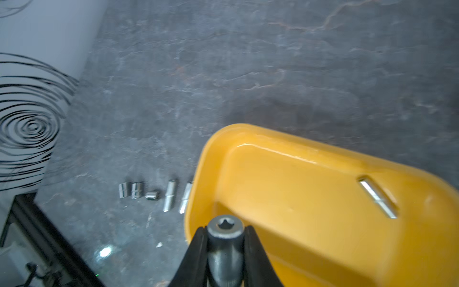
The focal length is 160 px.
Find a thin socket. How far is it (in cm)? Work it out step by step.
Position in the image: (172, 182)
Edges: (166, 211), (173, 180)
Size in pixels = sqrt((173 - 166)^2 + (211 - 180)^2) = 32 px
Real size: about 5.2 cm
Depth = focal length * real size / size in pixels = 160 * 5.2 / 32 = 26.0 cm
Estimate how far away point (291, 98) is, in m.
0.234
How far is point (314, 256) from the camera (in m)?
0.207
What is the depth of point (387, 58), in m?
0.202
